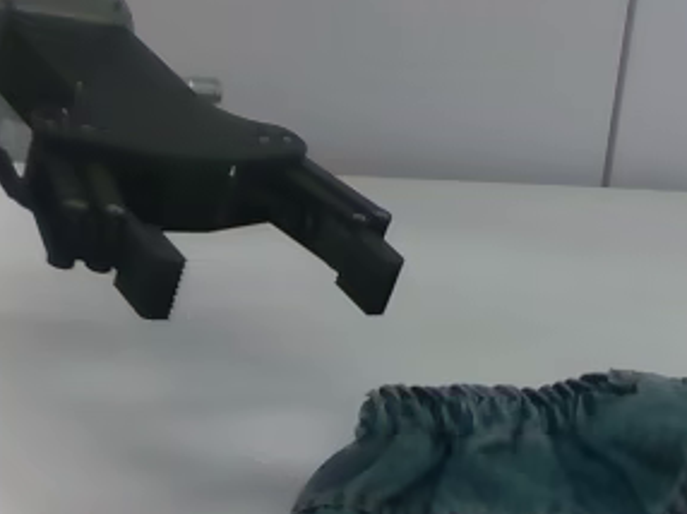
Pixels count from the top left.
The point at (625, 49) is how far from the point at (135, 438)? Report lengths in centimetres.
About 43.9 centimetres

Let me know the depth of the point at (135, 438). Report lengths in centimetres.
About 54.0 centimetres

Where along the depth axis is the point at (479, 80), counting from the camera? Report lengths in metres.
About 0.858 metres

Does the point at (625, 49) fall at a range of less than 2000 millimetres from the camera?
Yes

